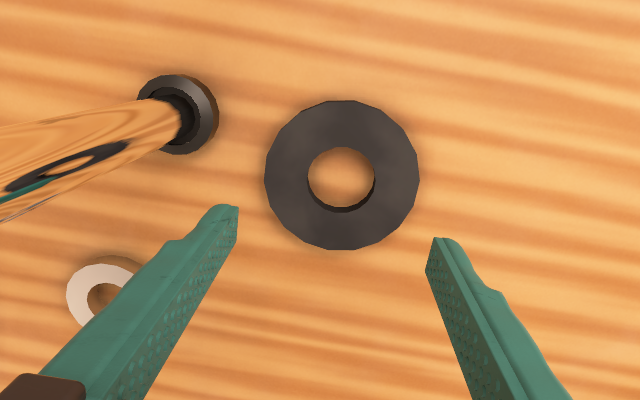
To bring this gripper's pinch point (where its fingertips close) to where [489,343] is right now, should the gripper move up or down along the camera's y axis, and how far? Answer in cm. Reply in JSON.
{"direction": "down", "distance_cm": 2.1}

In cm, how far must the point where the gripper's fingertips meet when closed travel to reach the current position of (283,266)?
10.1

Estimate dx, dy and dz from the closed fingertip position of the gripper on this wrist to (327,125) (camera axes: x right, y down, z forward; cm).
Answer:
(-0.1, -5.8, 5.1)

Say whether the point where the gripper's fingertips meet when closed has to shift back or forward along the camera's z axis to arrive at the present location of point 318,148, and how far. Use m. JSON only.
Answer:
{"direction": "forward", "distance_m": 0.056}

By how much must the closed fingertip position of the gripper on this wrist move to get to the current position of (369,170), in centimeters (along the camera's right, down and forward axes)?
(2.4, -3.4, 6.9)

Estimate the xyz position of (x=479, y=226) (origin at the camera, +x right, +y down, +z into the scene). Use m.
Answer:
(0.098, 0.016, 0.244)

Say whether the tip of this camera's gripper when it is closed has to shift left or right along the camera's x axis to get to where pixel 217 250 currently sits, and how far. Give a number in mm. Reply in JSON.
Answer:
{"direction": "left", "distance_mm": 41}

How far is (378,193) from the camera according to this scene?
0.755 ft

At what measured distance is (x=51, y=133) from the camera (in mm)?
115

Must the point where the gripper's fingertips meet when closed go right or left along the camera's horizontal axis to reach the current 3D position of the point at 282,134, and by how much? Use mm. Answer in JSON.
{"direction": "left", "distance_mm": 27}

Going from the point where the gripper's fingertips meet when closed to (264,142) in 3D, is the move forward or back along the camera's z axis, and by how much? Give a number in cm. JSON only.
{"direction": "forward", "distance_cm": 6.6}

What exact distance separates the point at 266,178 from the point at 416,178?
8.6cm

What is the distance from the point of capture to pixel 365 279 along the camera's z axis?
0.261 metres

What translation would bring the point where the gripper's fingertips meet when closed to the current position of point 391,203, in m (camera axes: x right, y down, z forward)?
(0.036, -0.014, 0.064)

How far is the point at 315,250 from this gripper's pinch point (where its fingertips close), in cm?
9.0

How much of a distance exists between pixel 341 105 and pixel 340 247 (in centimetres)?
8.5

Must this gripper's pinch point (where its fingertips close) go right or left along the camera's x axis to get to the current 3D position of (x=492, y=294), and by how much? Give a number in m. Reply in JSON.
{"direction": "right", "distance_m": 0.049}

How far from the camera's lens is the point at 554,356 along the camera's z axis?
0.896 ft

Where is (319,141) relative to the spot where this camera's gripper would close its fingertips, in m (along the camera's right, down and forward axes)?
(-0.006, -0.049, 0.054)

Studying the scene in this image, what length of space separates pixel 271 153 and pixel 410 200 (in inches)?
3.33
